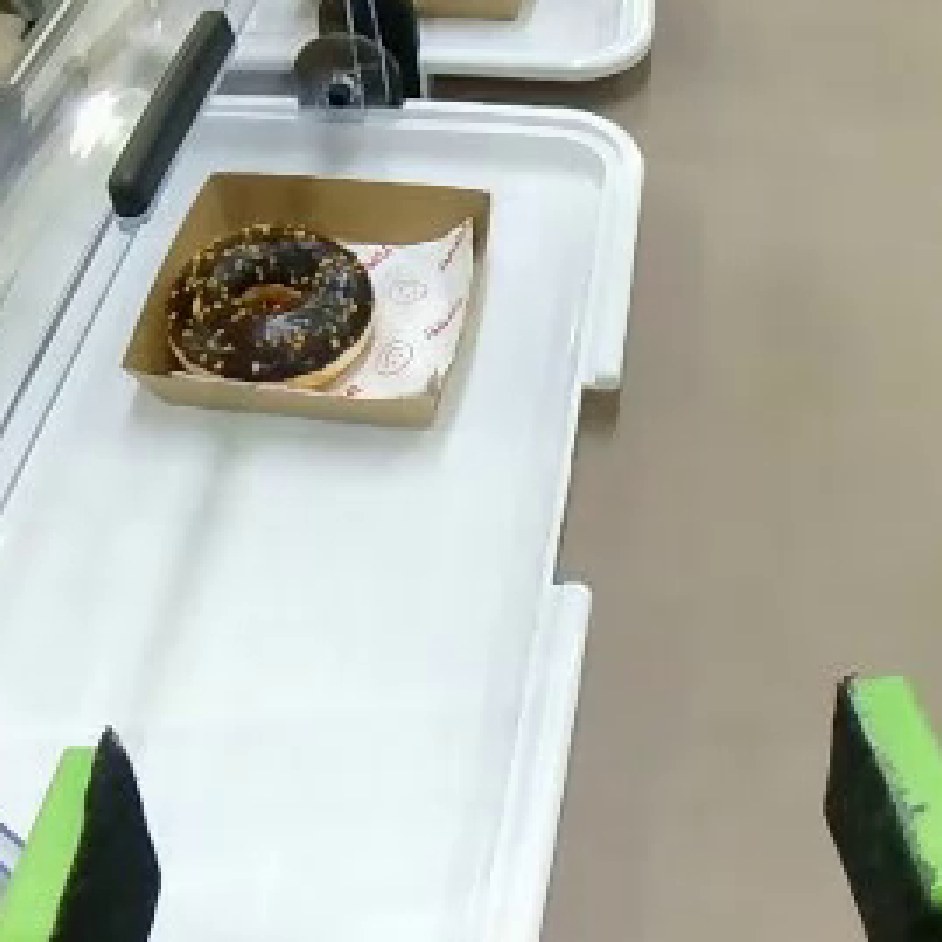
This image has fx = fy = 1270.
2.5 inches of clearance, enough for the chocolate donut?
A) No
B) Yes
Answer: A
